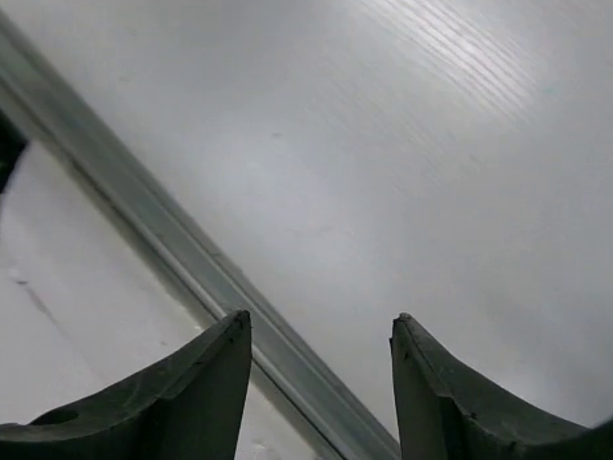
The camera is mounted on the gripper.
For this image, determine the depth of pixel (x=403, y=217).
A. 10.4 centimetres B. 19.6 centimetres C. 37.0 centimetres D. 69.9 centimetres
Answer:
C. 37.0 centimetres
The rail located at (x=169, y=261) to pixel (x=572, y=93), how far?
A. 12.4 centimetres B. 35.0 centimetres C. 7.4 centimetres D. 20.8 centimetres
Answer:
B. 35.0 centimetres
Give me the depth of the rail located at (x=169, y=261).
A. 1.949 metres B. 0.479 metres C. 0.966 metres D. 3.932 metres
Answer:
B. 0.479 metres
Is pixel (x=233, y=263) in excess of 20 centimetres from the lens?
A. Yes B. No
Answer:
A. Yes
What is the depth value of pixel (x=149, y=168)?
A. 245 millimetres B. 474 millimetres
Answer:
B. 474 millimetres
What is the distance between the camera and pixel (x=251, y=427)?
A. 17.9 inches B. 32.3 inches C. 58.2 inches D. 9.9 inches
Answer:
A. 17.9 inches
